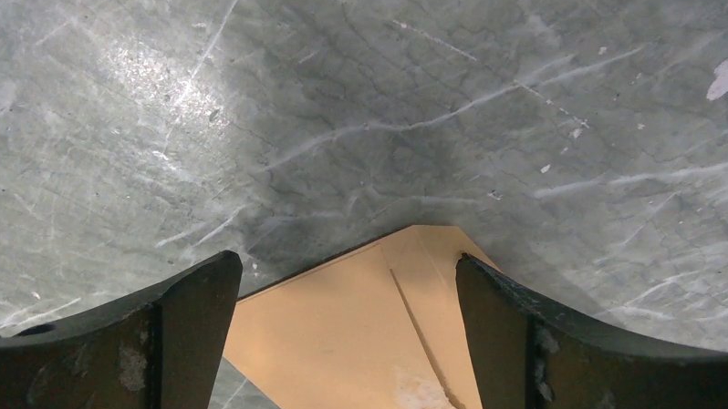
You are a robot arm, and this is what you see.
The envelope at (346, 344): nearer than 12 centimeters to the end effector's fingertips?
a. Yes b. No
a.
